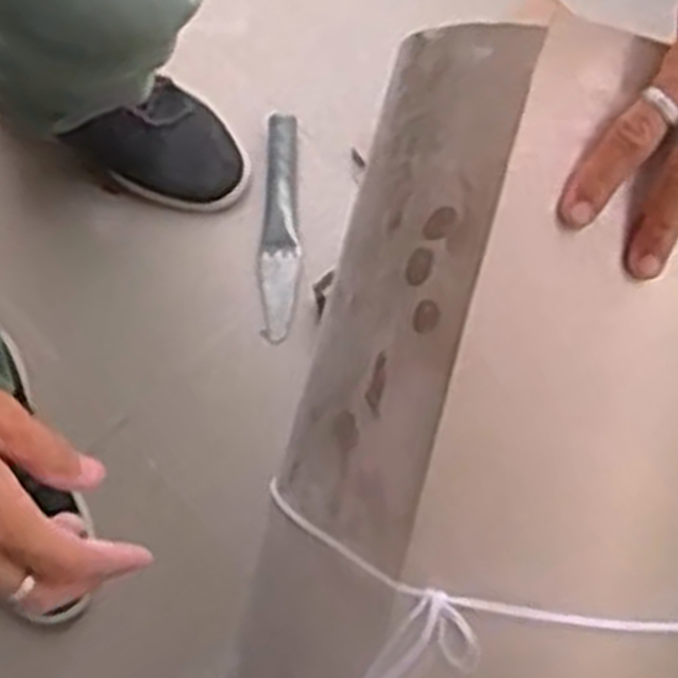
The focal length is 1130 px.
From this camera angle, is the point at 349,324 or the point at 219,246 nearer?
the point at 349,324

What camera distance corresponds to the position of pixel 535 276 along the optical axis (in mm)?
509

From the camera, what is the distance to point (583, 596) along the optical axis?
1.694ft

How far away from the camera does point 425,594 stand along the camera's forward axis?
1.679 ft

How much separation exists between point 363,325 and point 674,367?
0.15 meters

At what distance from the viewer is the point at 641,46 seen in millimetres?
503

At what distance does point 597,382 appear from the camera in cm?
51.7

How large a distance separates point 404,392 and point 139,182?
544 millimetres

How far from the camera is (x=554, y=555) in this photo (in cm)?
51.8

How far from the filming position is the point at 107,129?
1013mm

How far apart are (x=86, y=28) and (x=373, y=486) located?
0.29 m

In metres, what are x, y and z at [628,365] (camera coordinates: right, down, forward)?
(0.132, 0.012, 0.517)

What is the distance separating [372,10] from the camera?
110.0 cm

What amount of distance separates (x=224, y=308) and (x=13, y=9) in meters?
0.41

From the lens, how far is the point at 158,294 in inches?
39.06

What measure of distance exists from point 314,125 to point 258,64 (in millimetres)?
88

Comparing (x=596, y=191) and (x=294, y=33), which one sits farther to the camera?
(x=294, y=33)

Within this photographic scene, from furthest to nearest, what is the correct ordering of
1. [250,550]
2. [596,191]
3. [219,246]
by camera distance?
[219,246], [250,550], [596,191]

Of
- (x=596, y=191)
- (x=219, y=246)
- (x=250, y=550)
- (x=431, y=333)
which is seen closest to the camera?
(x=596, y=191)

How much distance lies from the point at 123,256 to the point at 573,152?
0.58 metres

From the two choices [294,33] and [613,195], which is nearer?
[613,195]

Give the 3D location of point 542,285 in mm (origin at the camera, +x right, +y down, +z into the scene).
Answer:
(91, -24, 509)

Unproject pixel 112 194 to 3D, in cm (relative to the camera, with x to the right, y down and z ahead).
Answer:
(-20.4, -13.0, 102.1)
